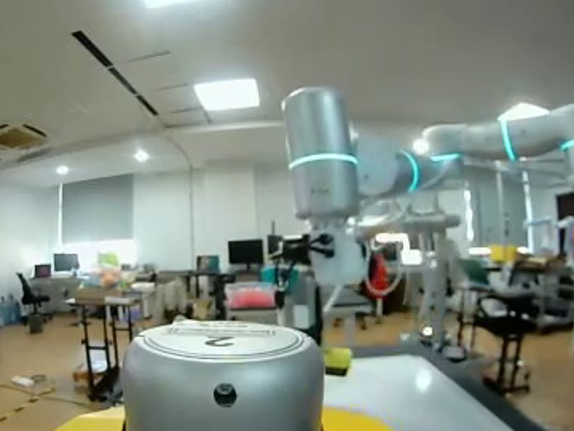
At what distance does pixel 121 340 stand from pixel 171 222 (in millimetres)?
2175

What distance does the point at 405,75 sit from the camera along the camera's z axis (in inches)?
118.96

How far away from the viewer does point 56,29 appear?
5.528ft

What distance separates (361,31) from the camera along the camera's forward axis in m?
2.35

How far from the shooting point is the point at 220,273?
448.3 centimetres

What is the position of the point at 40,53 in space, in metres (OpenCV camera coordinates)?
(-1.771, -1.347, 1.862)

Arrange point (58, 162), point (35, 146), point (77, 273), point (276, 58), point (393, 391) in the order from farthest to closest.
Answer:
point (77, 273) > point (58, 162) > point (35, 146) > point (276, 58) > point (393, 391)

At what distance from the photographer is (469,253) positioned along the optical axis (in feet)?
14.23

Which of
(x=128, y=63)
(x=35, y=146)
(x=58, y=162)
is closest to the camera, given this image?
(x=128, y=63)

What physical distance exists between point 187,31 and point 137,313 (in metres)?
3.11

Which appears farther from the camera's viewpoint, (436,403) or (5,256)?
(5,256)

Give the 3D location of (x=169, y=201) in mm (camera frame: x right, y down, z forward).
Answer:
(-1737, -229, 4849)

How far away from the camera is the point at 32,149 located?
11.754ft

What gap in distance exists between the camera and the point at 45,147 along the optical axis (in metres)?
3.65

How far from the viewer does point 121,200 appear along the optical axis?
4.82 m

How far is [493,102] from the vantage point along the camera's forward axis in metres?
3.38

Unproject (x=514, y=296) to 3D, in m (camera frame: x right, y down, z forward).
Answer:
(1.566, 0.459, 1.867)

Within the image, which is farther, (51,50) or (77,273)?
(77,273)

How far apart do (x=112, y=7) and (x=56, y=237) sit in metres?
4.58

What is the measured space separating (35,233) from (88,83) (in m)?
3.41

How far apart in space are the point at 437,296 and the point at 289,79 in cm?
233.0

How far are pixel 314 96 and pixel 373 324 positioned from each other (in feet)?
12.97
